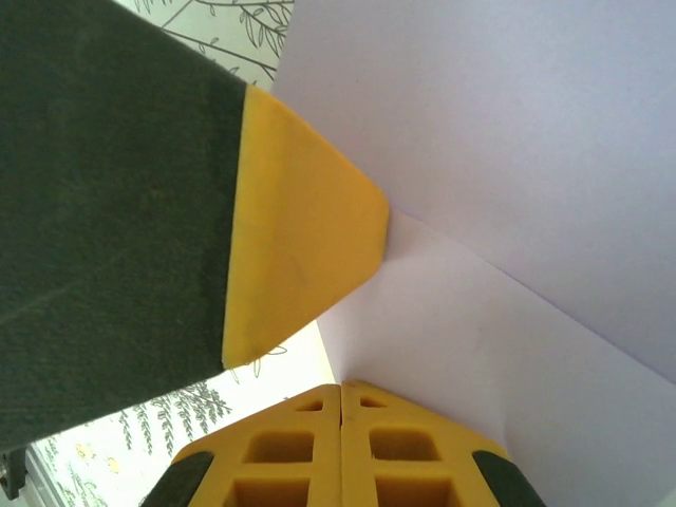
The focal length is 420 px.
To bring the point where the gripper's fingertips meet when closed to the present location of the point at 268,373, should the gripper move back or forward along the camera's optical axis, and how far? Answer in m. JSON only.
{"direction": "forward", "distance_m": 0.021}

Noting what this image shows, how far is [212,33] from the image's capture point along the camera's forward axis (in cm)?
10.3

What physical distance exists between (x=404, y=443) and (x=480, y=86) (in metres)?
0.062

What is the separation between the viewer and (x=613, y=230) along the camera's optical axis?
0.198 feet

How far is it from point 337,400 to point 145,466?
14.3cm

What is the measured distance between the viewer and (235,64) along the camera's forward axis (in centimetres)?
10.1

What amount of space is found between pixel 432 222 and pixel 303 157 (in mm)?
32

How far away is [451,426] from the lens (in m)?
0.071

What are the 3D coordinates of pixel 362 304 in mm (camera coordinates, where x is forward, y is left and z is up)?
(91, -5, -11)

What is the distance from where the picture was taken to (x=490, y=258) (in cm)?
7.2

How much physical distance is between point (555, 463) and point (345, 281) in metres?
0.048

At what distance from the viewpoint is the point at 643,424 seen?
0.063m

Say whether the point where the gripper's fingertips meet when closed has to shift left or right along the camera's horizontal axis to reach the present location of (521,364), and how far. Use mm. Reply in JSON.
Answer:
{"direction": "right", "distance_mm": 31}

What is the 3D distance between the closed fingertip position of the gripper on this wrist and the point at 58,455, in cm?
25.4

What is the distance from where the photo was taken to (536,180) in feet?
0.215

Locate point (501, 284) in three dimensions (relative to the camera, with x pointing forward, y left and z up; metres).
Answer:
(0.072, -0.028, -0.006)

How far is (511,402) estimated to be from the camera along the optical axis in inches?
2.94

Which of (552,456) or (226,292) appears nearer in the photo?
(226,292)

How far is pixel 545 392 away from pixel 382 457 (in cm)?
3.0

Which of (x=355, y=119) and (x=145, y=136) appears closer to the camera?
(x=145, y=136)

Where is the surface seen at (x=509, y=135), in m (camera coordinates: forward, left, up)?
(0.067, -0.027, 0.019)

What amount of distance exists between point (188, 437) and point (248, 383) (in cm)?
4.9

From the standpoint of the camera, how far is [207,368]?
0.052 metres

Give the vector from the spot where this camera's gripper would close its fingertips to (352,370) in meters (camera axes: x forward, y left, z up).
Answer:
(0.003, -0.002, 0.007)

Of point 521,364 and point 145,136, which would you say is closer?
point 145,136
